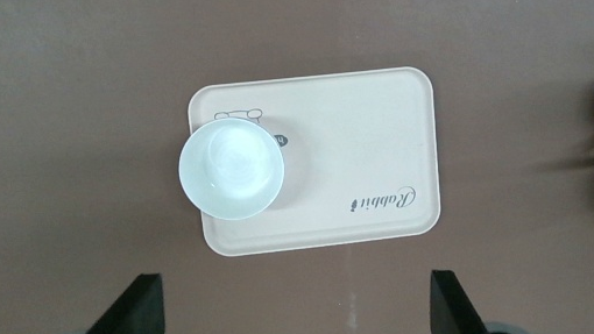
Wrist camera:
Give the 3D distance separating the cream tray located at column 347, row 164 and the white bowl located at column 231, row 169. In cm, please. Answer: Estimated: 14.7 centimeters.
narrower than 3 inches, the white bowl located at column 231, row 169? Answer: No
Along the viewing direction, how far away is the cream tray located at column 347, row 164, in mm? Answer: I'd say 582 millimeters.
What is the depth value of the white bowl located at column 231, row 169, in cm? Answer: Depth: 55.7 centimeters.
